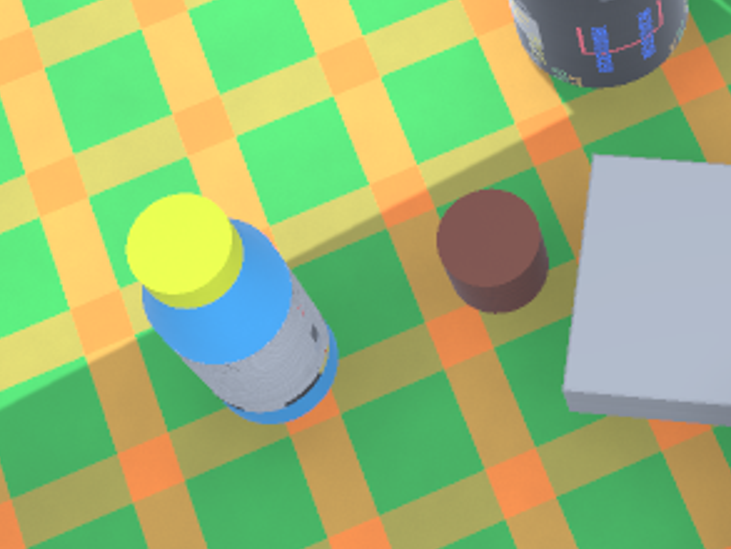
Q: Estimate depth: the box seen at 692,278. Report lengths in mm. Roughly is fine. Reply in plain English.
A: The box seen at 692,278 sits about 617 mm away.
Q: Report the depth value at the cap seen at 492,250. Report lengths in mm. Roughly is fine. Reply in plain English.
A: Somewhere near 632 mm.
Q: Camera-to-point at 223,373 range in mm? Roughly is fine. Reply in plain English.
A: I'd say 601 mm.
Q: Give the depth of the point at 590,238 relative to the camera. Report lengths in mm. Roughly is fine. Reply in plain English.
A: Somewhere near 629 mm.
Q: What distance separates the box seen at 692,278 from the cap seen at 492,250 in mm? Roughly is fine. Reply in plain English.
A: Around 65 mm.
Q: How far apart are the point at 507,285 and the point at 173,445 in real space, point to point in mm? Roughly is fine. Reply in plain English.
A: Close to 124 mm.
